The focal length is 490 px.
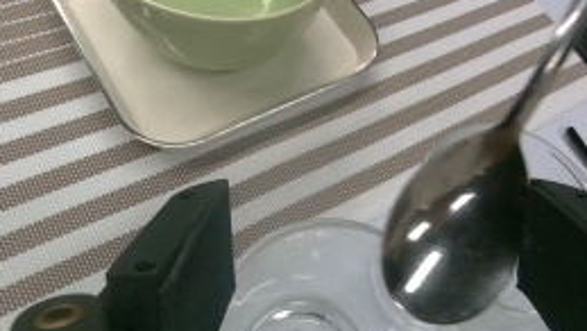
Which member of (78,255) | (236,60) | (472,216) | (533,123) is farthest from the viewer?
(533,123)

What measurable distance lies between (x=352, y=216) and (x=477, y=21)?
0.177 m

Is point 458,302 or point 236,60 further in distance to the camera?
point 236,60

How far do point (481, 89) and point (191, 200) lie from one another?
25.9 cm

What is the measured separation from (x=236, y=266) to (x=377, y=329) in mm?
72

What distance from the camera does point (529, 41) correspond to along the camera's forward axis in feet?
1.085

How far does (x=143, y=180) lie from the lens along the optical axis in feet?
0.805

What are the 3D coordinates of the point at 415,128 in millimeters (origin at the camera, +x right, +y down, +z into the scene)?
(71, -22, 283)

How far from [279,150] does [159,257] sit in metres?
0.192

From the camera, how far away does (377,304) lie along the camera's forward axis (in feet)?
0.754

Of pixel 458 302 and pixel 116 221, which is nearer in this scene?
pixel 458 302

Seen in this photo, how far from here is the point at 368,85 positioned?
0.293 m

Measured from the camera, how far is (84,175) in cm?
24.2

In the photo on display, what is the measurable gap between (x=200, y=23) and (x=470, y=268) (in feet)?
0.524

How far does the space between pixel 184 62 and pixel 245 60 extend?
34mm

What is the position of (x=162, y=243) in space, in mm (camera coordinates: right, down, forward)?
(-20, 12, 77)

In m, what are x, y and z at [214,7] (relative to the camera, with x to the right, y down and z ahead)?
(-0.045, -0.090, 0.290)

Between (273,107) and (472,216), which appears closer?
(472,216)

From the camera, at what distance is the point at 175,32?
22.5 cm

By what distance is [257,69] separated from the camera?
0.926 feet

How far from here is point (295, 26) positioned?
235mm

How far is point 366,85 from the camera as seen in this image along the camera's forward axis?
293mm

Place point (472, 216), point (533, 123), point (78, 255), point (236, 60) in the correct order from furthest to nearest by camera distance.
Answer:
point (533, 123) → point (236, 60) → point (78, 255) → point (472, 216)
